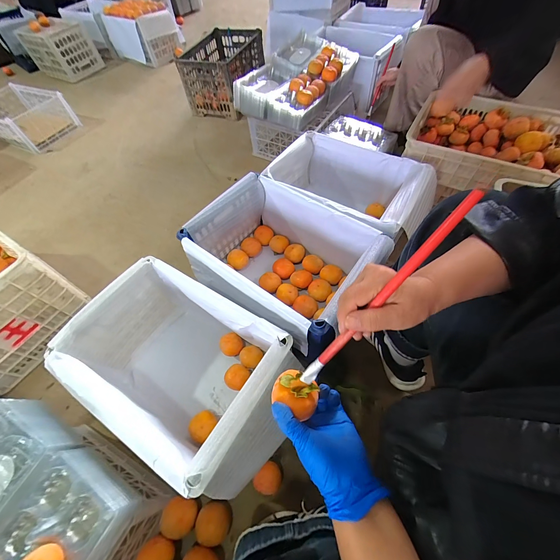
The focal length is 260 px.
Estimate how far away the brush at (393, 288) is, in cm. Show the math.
Opposite edges: (481, 190), (302, 382)
True span across the line of sight ≈ 26.4 cm
Span in pixels = √((481 − 302)² + (382 − 190)²) = 262 px
Distance = focal length × true span ÷ span in pixels = 260 × 26.4 ÷ 262 = 26.2 cm
